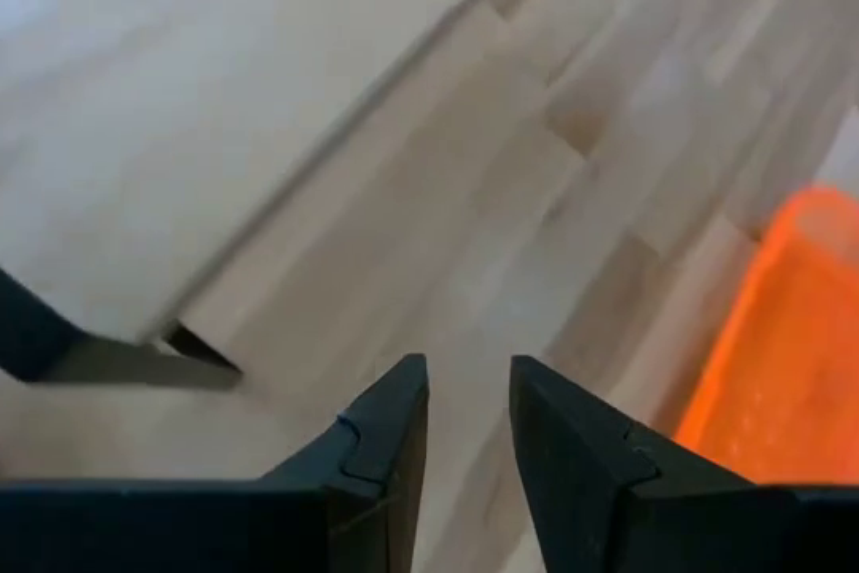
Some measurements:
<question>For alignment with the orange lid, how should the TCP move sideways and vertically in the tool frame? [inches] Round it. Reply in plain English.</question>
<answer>The horizontal and vertical correction to target the orange lid is 9 in to the right and 4 in down.</answer>
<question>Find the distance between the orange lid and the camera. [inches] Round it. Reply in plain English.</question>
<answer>The camera is separated from the orange lid by 12 in.</answer>
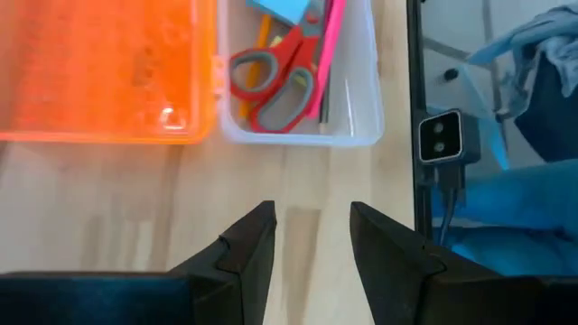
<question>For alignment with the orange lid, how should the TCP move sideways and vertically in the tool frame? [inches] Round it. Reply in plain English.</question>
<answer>The horizontal and vertical correction to target the orange lid is 5 in to the left and 2 in up.</answer>
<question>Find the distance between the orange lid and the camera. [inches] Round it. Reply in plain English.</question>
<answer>The camera is separated from the orange lid by 8 in.</answer>
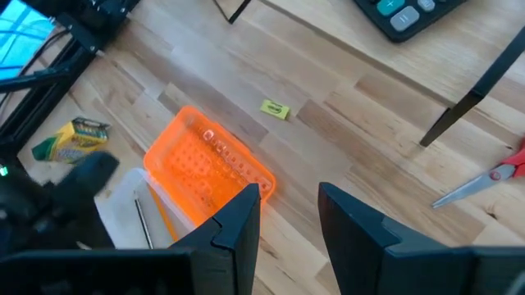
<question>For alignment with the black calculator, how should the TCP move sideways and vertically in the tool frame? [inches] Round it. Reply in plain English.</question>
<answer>The horizontal and vertical correction to target the black calculator is 5 in to the right and 3 in up.</answer>
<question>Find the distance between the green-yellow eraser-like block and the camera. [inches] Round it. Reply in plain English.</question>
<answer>The camera is separated from the green-yellow eraser-like block by 18 in.</answer>
